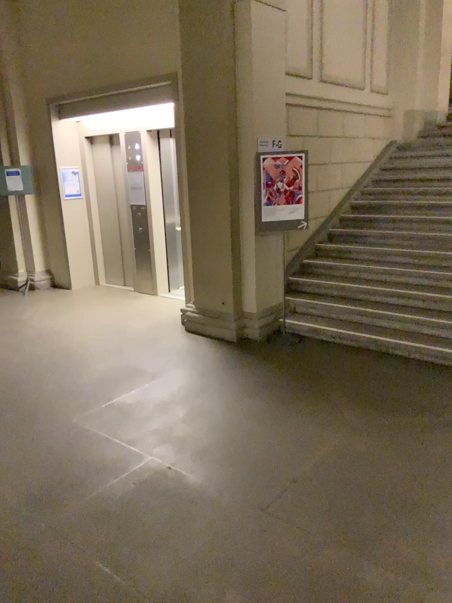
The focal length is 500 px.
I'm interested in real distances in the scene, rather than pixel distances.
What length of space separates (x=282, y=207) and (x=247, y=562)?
3.21 m

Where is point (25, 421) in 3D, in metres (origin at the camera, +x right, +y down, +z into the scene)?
(-1.40, 0.89, 3.50)

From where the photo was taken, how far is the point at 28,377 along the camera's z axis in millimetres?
4254

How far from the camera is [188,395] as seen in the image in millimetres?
3848

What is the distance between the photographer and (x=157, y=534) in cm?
238

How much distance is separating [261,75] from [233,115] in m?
0.47

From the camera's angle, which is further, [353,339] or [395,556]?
[353,339]

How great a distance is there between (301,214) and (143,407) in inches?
92.7

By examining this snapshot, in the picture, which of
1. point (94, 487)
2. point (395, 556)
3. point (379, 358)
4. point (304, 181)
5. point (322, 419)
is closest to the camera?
point (395, 556)

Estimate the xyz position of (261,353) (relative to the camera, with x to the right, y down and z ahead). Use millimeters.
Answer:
(340, 547, 4672)

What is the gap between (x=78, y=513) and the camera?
255cm

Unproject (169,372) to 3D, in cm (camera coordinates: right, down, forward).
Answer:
(-48, 67, 431)

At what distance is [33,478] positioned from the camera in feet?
9.39

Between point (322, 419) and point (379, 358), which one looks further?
point (379, 358)

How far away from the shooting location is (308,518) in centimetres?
246

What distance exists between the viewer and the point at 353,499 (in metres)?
2.58

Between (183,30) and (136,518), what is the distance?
4225 millimetres

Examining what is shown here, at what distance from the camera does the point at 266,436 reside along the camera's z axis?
321 centimetres

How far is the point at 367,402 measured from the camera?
11.8ft

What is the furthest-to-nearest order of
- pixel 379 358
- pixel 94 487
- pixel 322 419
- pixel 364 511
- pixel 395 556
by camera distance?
pixel 379 358 → pixel 322 419 → pixel 94 487 → pixel 364 511 → pixel 395 556

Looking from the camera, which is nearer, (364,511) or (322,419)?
(364,511)

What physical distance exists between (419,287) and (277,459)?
272 centimetres

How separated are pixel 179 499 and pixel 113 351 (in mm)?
2422
